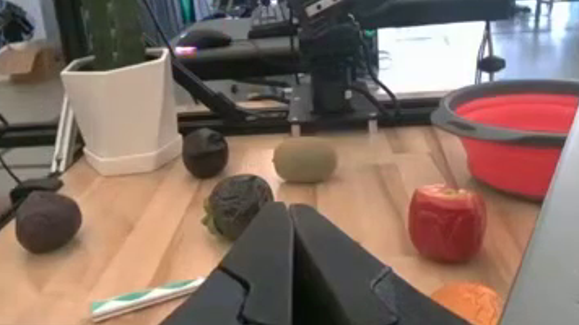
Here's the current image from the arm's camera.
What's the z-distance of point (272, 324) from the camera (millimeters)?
62
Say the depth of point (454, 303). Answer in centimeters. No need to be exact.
32
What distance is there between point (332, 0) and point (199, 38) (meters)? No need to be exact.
0.66
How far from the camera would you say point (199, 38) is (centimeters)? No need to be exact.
116
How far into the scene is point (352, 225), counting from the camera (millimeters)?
506
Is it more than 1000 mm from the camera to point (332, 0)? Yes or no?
No
